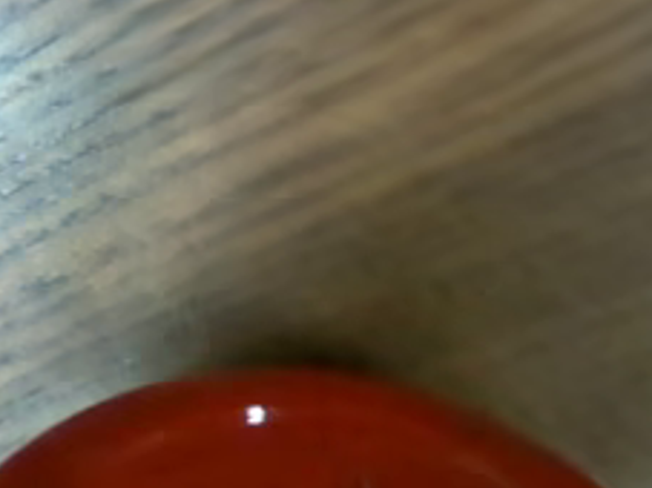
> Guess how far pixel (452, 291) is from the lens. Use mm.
Approximately 100 mm.
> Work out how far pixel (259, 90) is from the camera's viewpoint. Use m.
Around 0.093 m.
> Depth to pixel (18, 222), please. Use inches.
Depth: 4.0 in.
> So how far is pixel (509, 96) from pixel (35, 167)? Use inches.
It comes to 2.0 in.
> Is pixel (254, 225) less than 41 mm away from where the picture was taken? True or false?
false
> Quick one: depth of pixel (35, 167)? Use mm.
That's 99 mm.
